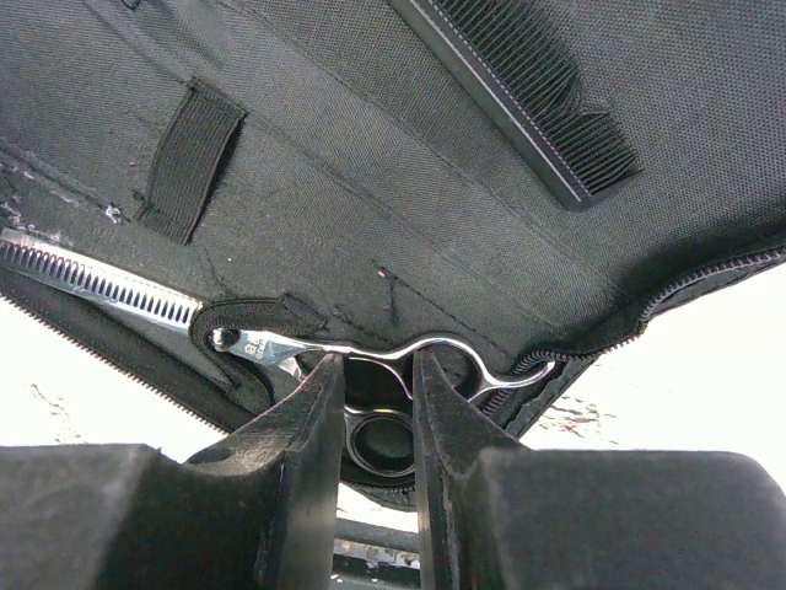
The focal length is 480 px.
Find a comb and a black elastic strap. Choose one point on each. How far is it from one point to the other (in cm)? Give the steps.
Comb: at (500, 46), depth ≈ 11.1 cm
Black elastic strap: at (194, 141), depth ≈ 13.1 cm
Difference across the image ≈ 8.1 cm
Depth difference = 13.1 - 11.1 = 2.0 cm
Distance = √(difference across the image² + depth difference²) = √(8.1² + 2.0²) = 8.3 cm
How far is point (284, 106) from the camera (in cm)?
12.8
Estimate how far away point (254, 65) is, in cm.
12.5
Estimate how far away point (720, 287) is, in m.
0.133
